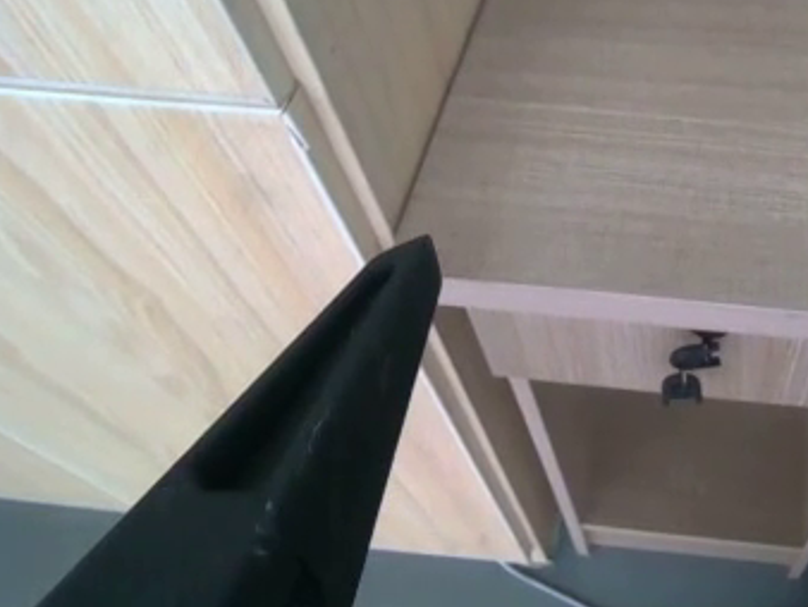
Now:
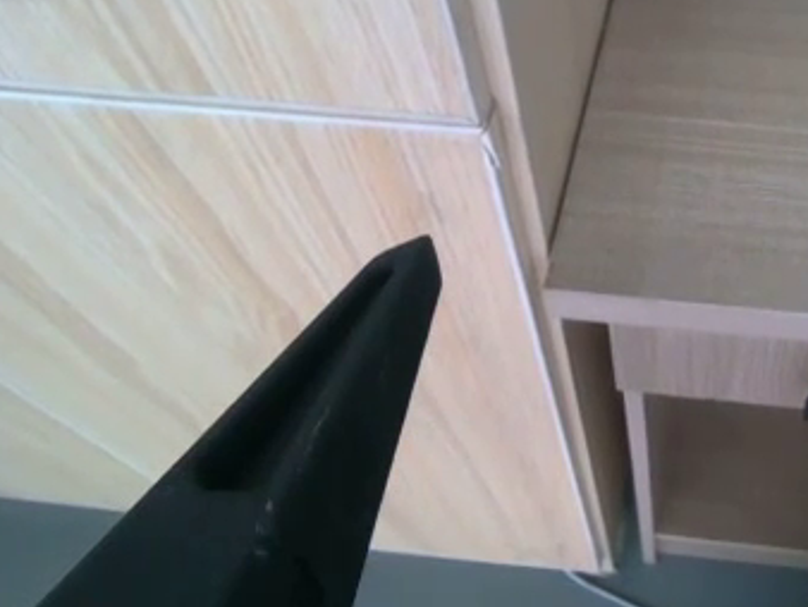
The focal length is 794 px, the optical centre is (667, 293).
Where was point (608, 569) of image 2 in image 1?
[540, 561]
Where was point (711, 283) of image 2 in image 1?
[549, 265]
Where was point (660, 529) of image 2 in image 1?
[587, 519]
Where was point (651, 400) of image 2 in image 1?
[538, 386]
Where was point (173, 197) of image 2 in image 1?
[6, 180]
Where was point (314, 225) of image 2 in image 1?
[149, 208]
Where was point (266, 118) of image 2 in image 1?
[72, 99]
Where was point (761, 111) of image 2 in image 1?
[622, 97]
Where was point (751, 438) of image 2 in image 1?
[682, 430]
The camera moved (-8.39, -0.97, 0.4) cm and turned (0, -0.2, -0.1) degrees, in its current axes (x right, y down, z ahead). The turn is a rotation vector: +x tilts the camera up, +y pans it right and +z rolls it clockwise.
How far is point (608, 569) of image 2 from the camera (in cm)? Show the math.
Same point in image 1: (540, 561)
Lens distortion: small
With the camera's turn undone = (540, 561) rotated by (0, 0.2, 0.1) degrees = (542, 561)
Shift in x = 542 - 608 = -66 px
Pixels from centre = 542 - 667 = -125 px
Depth = (focal length × move right - pixels from centre × move ahead) / shift = (794 × (-8.39) - (-125) × 0.4) / (-66) = (-6661.66 - (-50)) / (-66) = -6611.66 / (-66) = 100.2 cm
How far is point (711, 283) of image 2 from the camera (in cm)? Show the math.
Same point in image 1: (549, 265)
Lens distortion: small
With the camera's turn undone = (549, 265) rotated by (0, 0.2, 0.1) degrees = (552, 265)
Shift in x = 552 - 711 = -159 px
Pixels from centre = 552 - 667 = -115 px
Depth = (focal length × move right - pixels from centre × move ahead) / shift = (794 × (-8.39) - (-115) × 0.4) / (-159) = (-6661.66 - (-46)) / (-159) = -6615.66 / (-159) = 41.6 cm
